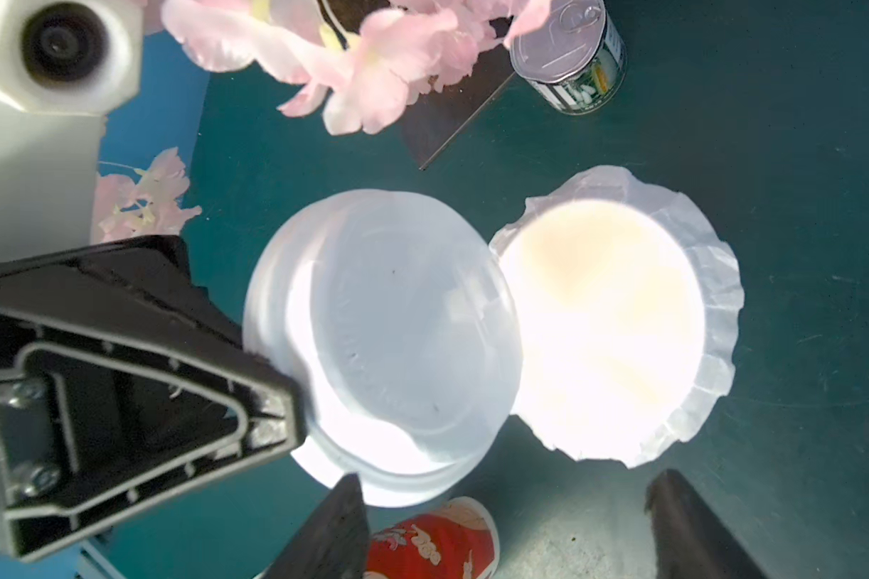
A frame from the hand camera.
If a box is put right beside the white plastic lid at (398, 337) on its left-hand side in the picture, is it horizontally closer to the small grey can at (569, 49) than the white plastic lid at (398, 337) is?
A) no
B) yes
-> A
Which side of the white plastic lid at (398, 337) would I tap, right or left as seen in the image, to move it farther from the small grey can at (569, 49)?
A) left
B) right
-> B
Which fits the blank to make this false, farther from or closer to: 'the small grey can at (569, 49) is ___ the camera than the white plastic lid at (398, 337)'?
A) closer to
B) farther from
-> A
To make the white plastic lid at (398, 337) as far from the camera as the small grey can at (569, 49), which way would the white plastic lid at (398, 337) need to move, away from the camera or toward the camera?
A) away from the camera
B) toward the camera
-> A
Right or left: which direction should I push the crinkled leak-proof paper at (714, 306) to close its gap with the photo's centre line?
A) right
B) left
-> B
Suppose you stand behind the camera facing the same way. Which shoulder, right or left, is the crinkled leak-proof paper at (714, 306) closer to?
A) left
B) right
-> B
